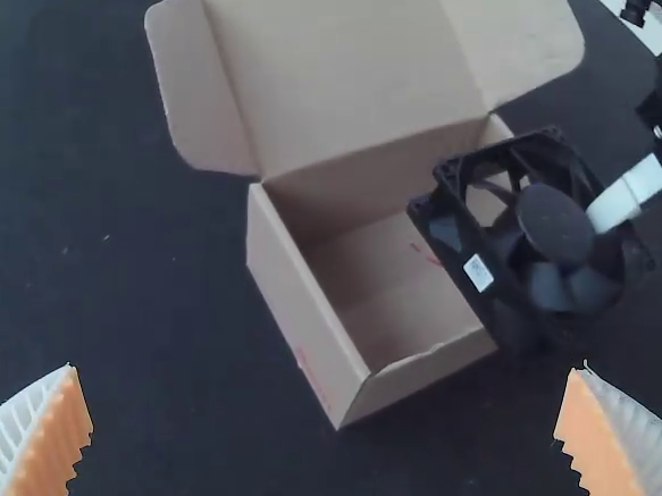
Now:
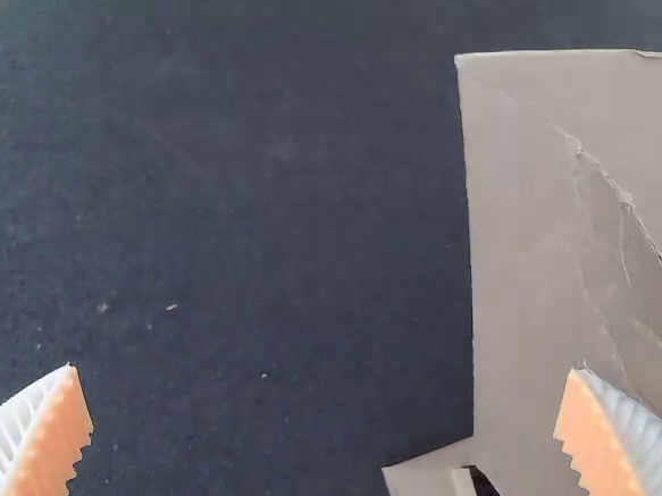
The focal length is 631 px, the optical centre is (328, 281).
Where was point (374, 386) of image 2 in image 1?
[245, 246]
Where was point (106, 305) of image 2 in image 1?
[65, 248]
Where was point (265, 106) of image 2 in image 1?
[137, 117]
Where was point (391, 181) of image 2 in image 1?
hidden
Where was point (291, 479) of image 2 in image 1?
[206, 314]
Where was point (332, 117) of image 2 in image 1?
hidden
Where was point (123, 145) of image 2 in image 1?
[55, 162]
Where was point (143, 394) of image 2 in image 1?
[99, 290]
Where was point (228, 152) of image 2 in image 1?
[121, 147]
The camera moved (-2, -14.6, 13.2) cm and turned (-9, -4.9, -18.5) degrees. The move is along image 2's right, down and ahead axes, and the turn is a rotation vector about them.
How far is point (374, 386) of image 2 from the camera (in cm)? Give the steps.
Same point in image 1: (245, 246)
Lens distortion: small
Corrected for the turn = (245, 246) rotated by (9, 4.9, 18.5) degrees = (329, 131)
Disparity in y = 131 − 386 = -255 px
Pixels from centre = 131 − 281 = -150 px
Depth = (focal length × move down − pixels from centre × move ahead) ÷ disparity = (631 × (-14.6) − (-150) × 13.2) ÷ (-255) = (-9212.6 − (-1980)) ÷ (-255) = -7232.6 ÷ (-255) = 28.4 cm
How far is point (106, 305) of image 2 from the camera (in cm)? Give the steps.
Same point in image 1: (65, 248)
Lens distortion: too large to triangulate
Estimated depth ≈ 26.9 cm
